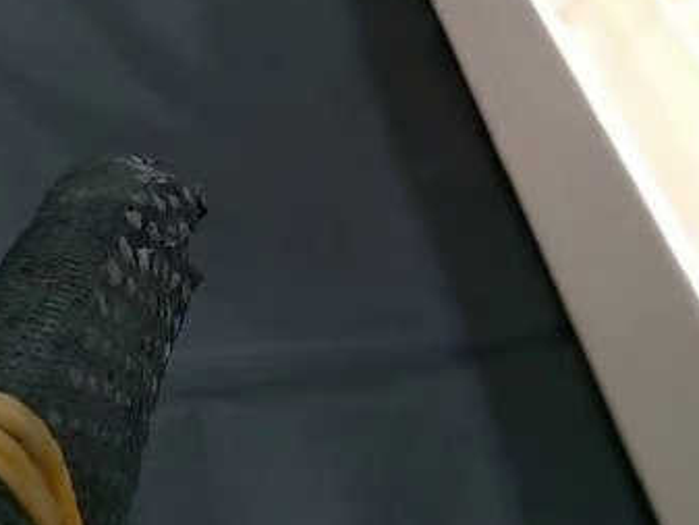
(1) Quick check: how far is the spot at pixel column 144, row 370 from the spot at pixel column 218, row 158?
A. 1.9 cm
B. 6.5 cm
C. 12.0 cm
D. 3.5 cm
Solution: C
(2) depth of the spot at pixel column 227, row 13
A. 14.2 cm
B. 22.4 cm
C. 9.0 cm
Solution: B
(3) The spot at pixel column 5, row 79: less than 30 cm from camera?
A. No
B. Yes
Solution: B
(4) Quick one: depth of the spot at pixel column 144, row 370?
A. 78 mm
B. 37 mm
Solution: A
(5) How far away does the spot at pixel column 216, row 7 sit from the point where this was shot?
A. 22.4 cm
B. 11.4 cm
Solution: A
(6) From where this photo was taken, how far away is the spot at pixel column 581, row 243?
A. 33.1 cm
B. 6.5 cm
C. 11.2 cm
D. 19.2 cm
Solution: D
